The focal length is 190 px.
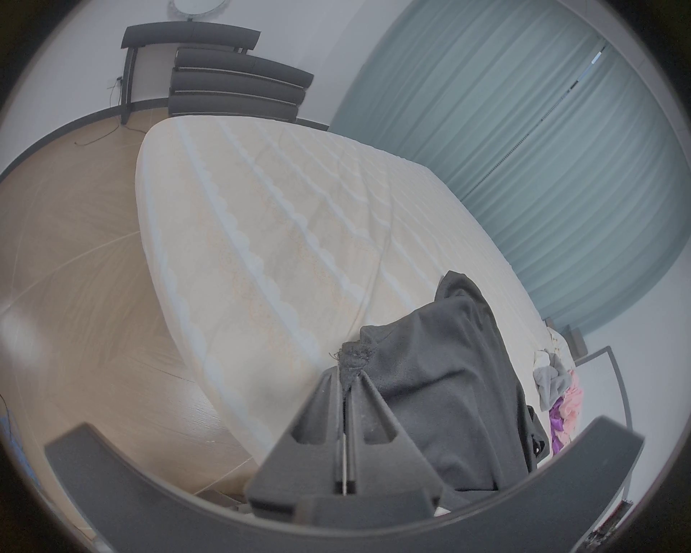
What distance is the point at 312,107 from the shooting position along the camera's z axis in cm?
149.7

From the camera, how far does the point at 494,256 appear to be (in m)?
0.753

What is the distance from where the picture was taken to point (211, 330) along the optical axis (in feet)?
0.401

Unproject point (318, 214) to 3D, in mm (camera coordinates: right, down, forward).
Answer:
(-36, -84, 244)

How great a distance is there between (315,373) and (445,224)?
1.875 feet

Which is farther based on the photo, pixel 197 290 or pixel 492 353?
pixel 492 353

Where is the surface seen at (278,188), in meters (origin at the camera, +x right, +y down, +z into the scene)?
(-0.091, -0.121, 0.233)

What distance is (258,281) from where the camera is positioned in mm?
158

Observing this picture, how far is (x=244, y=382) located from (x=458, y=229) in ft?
2.342

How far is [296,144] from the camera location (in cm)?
33.5

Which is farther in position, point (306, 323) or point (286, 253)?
point (286, 253)

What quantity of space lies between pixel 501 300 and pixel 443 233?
0.298 m

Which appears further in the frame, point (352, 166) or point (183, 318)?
point (352, 166)

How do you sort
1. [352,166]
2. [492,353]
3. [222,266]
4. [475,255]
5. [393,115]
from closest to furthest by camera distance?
[222,266] < [492,353] < [352,166] < [475,255] < [393,115]

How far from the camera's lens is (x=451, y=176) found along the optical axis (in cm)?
128.9

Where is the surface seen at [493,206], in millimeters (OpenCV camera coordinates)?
(1160, -543, 1161)

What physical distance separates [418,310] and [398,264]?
89mm

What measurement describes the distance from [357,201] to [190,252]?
261 mm

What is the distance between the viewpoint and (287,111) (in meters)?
1.398

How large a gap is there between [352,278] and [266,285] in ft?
0.311

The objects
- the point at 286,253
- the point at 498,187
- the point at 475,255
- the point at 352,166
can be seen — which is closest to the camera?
the point at 286,253

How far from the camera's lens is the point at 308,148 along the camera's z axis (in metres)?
0.349

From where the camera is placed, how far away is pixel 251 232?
178 mm
